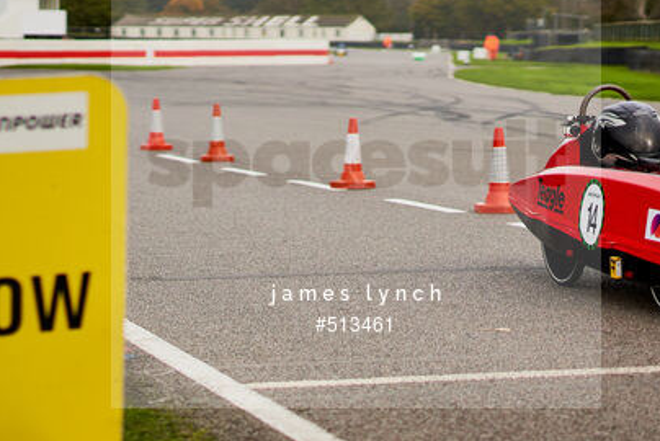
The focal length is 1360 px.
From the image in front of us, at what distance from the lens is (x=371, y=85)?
4019 centimetres

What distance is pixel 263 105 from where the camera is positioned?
97.7 feet

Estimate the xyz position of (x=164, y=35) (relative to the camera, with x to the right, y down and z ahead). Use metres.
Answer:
(-7.13, -7.98, 58.46)

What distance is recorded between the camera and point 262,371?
6095mm

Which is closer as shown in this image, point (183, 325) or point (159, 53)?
point (183, 325)

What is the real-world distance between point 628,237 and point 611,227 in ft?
0.49

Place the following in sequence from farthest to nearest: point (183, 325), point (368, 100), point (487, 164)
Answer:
1. point (368, 100)
2. point (487, 164)
3. point (183, 325)

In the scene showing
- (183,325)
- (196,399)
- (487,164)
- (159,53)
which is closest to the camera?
(196,399)

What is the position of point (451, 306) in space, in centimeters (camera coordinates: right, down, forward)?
(68, 48, 761)

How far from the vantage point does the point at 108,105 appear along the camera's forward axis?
362cm

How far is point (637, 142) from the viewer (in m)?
7.87

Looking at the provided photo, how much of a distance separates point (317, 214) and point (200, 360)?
5.24 m

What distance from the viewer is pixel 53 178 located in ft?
11.9

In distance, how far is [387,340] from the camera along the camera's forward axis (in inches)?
266

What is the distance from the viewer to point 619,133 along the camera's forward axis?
7.92 metres

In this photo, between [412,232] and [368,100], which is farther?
[368,100]

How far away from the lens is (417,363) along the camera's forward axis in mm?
6257

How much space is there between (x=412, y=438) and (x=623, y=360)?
5.28ft

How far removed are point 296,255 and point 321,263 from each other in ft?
1.29

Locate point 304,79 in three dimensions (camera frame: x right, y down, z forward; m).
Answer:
(-0.83, -4.62, 44.34)

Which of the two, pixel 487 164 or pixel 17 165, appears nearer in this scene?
pixel 17 165

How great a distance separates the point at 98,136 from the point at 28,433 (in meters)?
0.81

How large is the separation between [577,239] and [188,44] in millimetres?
50387
